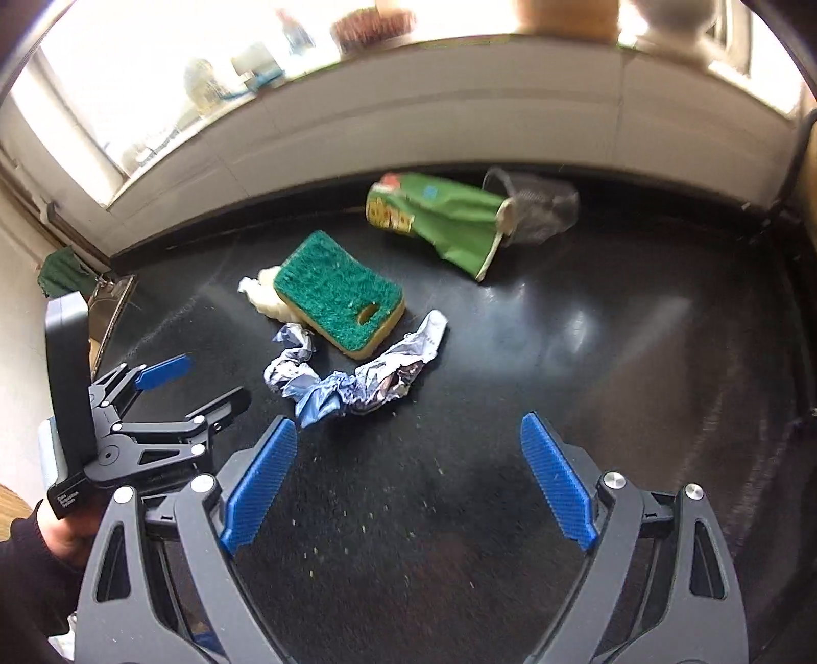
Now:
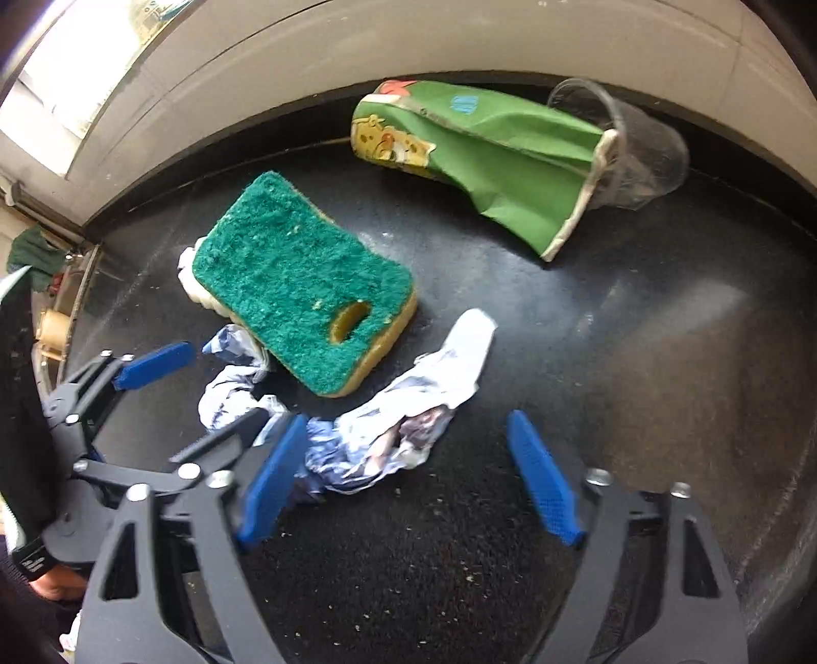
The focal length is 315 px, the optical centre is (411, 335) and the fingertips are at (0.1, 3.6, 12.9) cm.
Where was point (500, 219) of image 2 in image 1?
[451, 259]
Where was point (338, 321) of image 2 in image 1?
[361, 313]
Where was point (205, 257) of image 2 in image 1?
[283, 277]
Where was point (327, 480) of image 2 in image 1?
[351, 407]
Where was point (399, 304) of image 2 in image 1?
[395, 304]
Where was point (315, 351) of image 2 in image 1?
[349, 328]
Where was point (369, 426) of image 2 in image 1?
[378, 372]
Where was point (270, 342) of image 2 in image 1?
[323, 324]
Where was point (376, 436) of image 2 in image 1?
[383, 378]
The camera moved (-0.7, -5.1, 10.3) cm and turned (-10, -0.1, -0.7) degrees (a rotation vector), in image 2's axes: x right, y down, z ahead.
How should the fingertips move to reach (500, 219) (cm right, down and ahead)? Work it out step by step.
In image 1: (451, 259)
Lens distortion: too large to triangulate
Depth ≈ 13.9 cm
Right of the camera ≈ 4.2 cm
Down from the camera ≈ -5.5 cm
Offset = (right, down, depth) − fingertips = (4.2, -5.5, 13.9) − (0.1, 3.6, 12.9) = (4.1, -9.1, 1.0) cm
Between the fingers? no
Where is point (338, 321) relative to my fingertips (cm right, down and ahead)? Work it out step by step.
In image 1: (361, 313)
Lens distortion: small
Without the rotation = (361, 313) rotated by (10, 0.1, 0.7) degrees = (361, 256)
Parallax in y = 256 − 321 = -65 px
Pixels from centre = 256 − 335 = -79 px
Depth = (focal length × move down − pixels from centre × move ahead) ÷ parallax = (315 × (-5.1) − (-79) × 10.3) ÷ (-65) = (-1606.5 − (-813.7)) ÷ (-65) = -792.8 ÷ (-65) = 12.2 cm
Right of the camera = (x − centre x) × depth ÷ focal length = (338 − 411) × 12.2 ÷ 315 = -2.8 cm
Down from the camera = (y − centre y) × depth ÷ focal length = (321 − 335) × 12.2 ÷ 315 = -0.5 cm
Offset = (right, down, depth) − fingertips = (-2.8, -0.5, 12.2) − (0.1, 3.6, 12.9) = (-2.9, -4.1, -0.7) cm
Between the fingers? no
